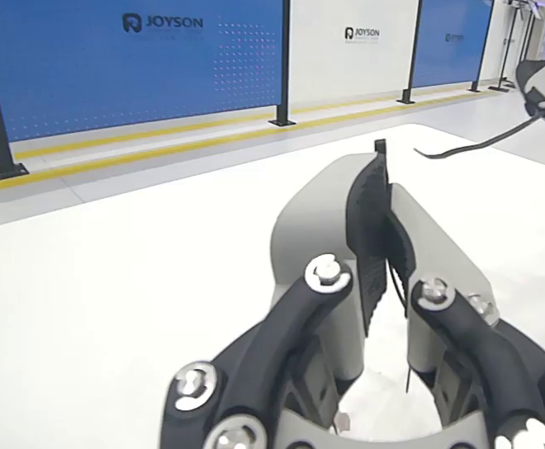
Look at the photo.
In three-dimensional space, how far apart are point <31, 406> and point <457, 181>? Reply in plain English.
Looks like 1.5 ft.
how far away is point <457, 181> from the camera in this shot
Reply in plain English.
It's about 1.6 ft away.
Identify the one closer to the camera: point <398, 62> or point <315, 411>. Reply in plain English.
Point <315, 411>, I think.
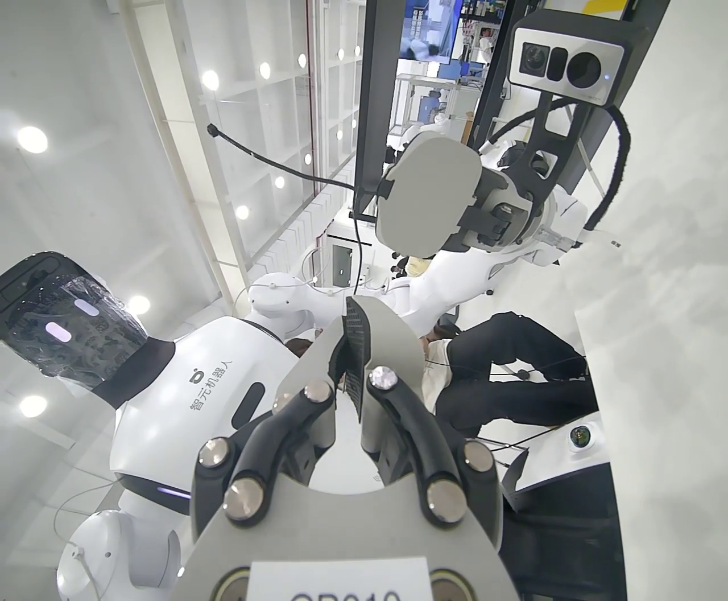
In three-dimensional space, how far apart are point <76, 180> and point <304, 128>? Reply in plain English.
Looks like 9.1 ft.
how far away is point <274, 115> from the camera in this shot
Reply in plain English.
It's about 10.7 ft away.
Identify the one closer to the camera: point <199, 90> or point <76, 180>. Reply in plain English.
Point <76, 180>, I think.
